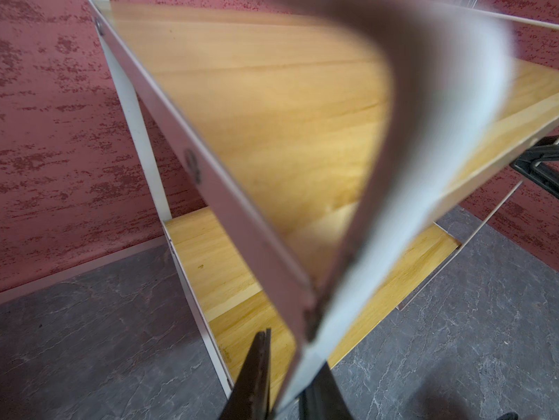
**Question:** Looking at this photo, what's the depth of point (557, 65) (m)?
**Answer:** 0.463 m.

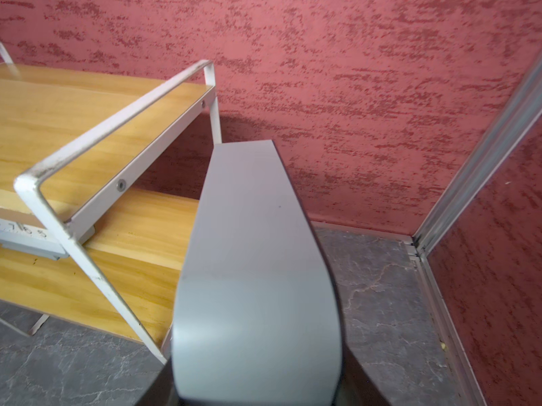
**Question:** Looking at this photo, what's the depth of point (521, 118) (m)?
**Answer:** 0.373 m.

